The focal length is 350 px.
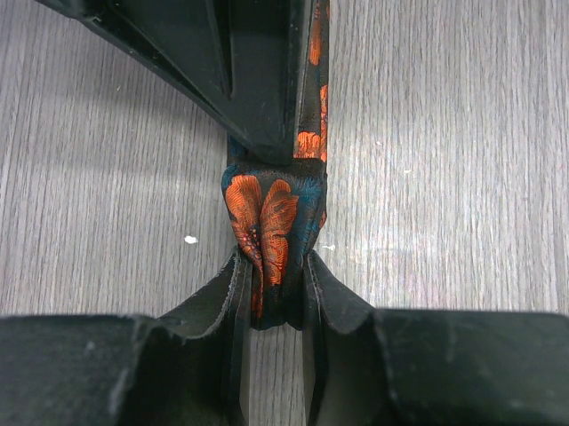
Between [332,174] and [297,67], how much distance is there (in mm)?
67

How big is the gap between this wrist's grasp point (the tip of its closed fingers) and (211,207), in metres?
0.038

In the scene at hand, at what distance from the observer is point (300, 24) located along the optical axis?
0.285 feet

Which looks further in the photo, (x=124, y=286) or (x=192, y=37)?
(x=124, y=286)

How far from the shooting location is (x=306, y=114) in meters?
0.140

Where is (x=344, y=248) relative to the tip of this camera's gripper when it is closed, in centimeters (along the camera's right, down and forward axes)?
(3.0, -0.3, 0.6)

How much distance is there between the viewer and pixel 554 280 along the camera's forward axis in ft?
0.498

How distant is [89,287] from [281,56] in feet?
0.424

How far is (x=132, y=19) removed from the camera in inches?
3.91

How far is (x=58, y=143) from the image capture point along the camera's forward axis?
6.45 inches

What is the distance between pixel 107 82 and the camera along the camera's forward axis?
167 millimetres

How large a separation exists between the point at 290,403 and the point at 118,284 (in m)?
0.091

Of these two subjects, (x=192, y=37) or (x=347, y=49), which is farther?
(x=347, y=49)

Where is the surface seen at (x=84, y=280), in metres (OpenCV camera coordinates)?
(-0.090, 0.030, 0.156)

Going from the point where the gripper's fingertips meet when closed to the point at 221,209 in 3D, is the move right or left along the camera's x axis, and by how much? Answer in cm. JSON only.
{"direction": "left", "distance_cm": 2.5}

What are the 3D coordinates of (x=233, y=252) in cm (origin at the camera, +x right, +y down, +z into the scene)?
(-2.0, 1.5, 13.8)

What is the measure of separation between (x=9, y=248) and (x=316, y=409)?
15.4 centimetres

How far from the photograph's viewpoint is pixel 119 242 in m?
0.158

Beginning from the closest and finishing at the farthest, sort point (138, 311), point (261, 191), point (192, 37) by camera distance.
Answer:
point (192, 37), point (261, 191), point (138, 311)

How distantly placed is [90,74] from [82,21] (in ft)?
0.284

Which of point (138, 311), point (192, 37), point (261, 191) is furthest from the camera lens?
point (138, 311)

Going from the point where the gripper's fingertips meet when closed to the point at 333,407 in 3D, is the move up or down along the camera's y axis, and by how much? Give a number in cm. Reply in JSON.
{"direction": "down", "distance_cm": 2.1}

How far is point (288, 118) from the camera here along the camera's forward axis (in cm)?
11.7

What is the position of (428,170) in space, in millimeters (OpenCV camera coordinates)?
(65, -20, 158)

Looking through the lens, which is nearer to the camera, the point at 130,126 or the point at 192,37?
the point at 192,37

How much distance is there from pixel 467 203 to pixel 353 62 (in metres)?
0.084

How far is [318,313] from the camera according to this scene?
86mm
